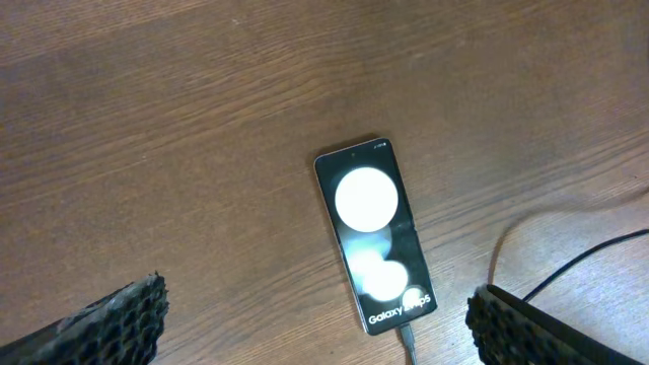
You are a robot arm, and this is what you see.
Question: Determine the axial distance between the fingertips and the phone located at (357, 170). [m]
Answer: Roughly 0.190m

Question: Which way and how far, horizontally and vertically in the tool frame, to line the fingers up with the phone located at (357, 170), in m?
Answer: 0.028m right / 0.044m down

